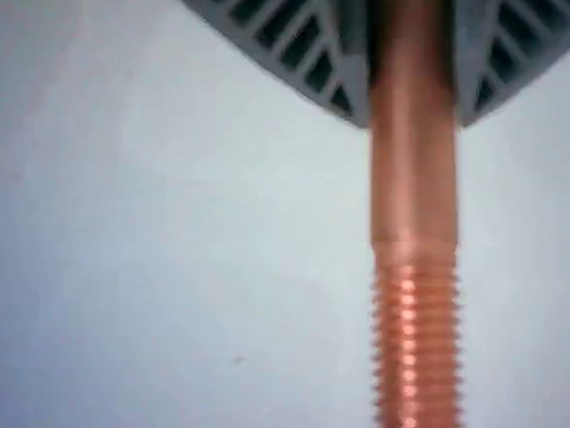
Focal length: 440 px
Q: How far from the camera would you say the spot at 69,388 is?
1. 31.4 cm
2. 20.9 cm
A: 2. 20.9 cm
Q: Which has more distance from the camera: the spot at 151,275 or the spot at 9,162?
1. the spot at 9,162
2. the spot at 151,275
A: 2. the spot at 151,275
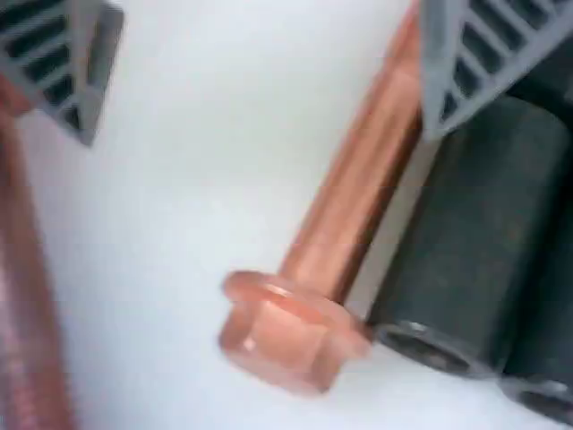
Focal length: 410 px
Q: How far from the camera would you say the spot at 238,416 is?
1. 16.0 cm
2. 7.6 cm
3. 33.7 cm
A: 1. 16.0 cm
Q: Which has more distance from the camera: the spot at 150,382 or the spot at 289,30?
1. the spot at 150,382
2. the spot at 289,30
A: 1. the spot at 150,382
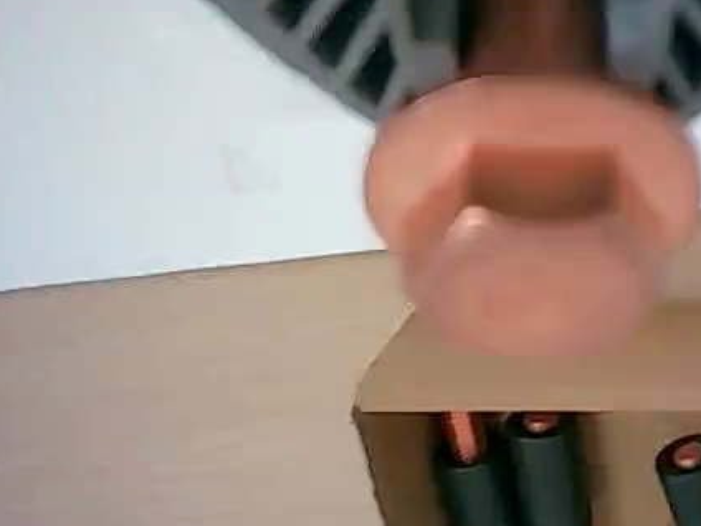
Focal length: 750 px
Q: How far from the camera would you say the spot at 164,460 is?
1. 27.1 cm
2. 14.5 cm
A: 1. 27.1 cm
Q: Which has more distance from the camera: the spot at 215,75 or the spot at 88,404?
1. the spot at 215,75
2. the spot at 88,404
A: 2. the spot at 88,404
